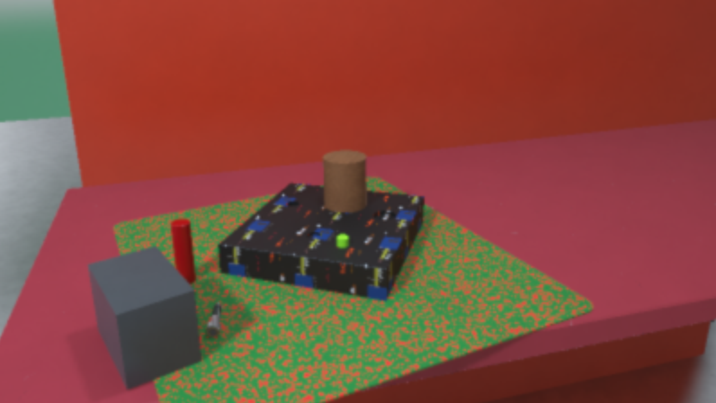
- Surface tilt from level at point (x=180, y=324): 90°
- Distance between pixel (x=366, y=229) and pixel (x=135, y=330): 277 millimetres
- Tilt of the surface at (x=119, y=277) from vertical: 90°
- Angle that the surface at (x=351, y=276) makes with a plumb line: 0°
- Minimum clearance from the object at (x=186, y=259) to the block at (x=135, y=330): 43 millimetres
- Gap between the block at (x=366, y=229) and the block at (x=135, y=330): 80 millimetres
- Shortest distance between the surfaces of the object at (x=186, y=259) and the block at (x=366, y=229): 26 millimetres
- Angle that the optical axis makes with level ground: 22°
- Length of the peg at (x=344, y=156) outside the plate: 60 millimetres
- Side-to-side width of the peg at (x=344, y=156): 51 millimetres
